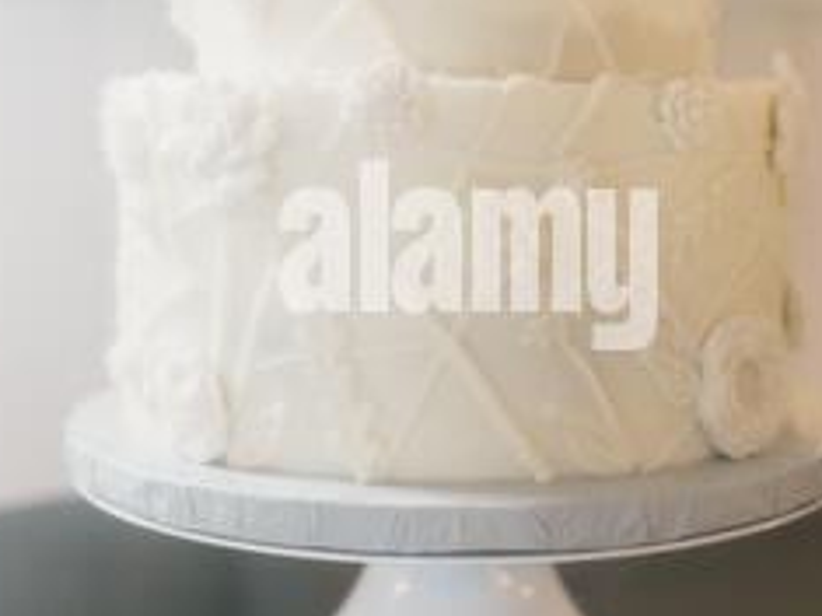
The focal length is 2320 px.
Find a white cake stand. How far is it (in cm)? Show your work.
Pixel: (452, 607)
Edges: (82, 495), (816, 509)
Size in pixels = sqrt((816 - 82)**2 + (509 - 495)**2) = 734 px
Real size ~ 24.7 cm
Depth = focal length * real size / size in pixels = 2320 * 24.7 / 734 = 78.1 cm
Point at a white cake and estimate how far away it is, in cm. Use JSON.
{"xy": [456, 61], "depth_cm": 74.1}
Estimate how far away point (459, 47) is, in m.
0.74
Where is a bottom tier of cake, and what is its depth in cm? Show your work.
Pixel: (414, 299)
Edges: (120, 271), (785, 278)
Size in pixels = sqrt((785 - 120)**2 + (278 - 271)**2) = 665 px
Real size ~ 20.9 cm
Depth = focal length * real size / size in pixels = 2320 * 20.9 / 665 = 72.9 cm
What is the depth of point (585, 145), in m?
0.73
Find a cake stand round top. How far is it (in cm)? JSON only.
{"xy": [452, 512], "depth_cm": 69.3}
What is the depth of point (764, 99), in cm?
78.2
